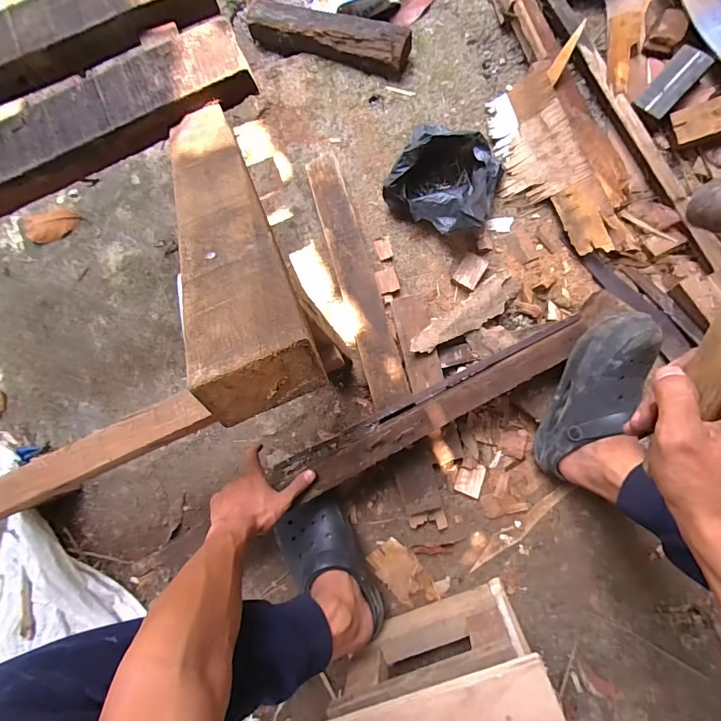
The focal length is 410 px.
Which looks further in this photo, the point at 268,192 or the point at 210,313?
the point at 268,192

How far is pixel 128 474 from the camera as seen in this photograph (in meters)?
0.708

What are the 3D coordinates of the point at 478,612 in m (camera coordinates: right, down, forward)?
(0.175, 0.373, 0.600)

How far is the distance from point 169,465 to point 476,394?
0.539m

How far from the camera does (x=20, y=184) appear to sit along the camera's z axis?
42.3 centimetres

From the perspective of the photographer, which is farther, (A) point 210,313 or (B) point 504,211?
(B) point 504,211

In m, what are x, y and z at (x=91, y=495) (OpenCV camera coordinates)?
(-0.476, 0.240, 0.719)

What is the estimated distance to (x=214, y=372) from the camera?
181 mm

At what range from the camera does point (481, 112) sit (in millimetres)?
733

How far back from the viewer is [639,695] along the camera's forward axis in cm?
62.6

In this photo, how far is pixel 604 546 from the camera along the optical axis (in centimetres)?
65.1

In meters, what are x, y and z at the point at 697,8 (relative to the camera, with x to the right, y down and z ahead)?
(0.550, -0.574, 0.661)

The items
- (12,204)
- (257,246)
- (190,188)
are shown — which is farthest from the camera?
(12,204)

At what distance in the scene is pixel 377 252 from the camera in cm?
71.7

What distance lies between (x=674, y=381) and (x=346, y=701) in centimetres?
51.8

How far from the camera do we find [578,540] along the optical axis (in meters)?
0.661

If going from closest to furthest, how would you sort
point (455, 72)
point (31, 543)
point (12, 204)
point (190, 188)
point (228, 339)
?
point (228, 339) < point (190, 188) < point (12, 204) < point (31, 543) < point (455, 72)

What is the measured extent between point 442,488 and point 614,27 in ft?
2.814

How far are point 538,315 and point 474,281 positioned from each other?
0.417 feet

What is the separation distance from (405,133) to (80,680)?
0.831 m

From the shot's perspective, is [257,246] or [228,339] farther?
[257,246]

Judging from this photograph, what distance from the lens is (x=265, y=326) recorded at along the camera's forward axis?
19.4cm

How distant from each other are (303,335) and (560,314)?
621 millimetres
